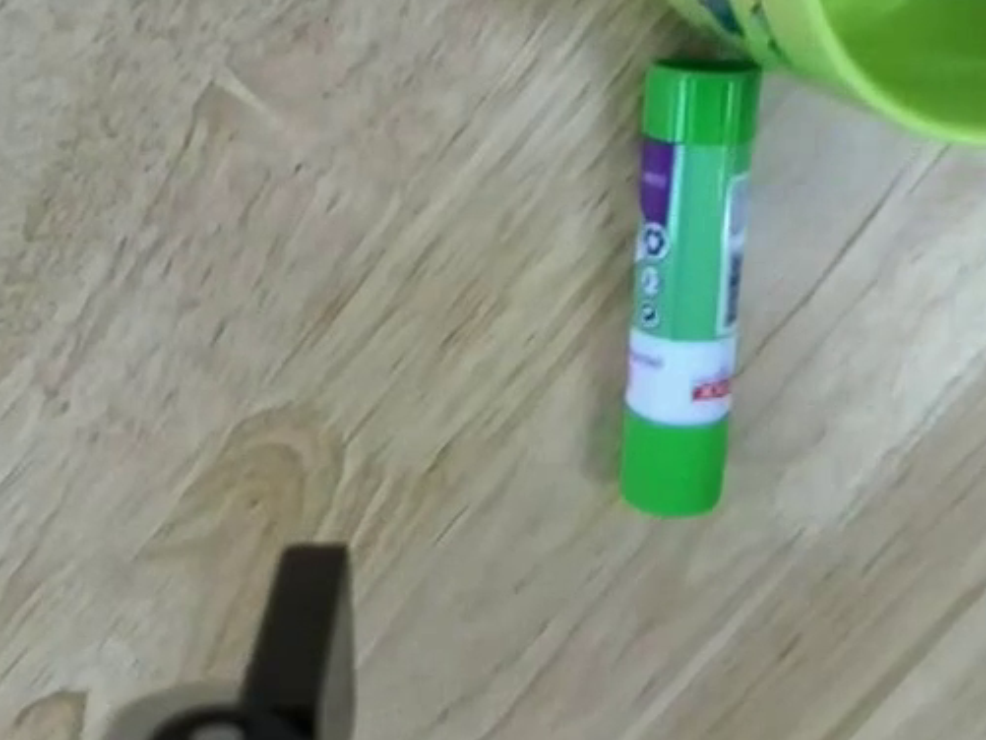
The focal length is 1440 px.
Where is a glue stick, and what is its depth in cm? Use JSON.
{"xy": [685, 286], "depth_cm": 32.9}
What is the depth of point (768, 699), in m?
0.411
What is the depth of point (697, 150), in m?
0.317
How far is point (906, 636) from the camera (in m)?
0.413
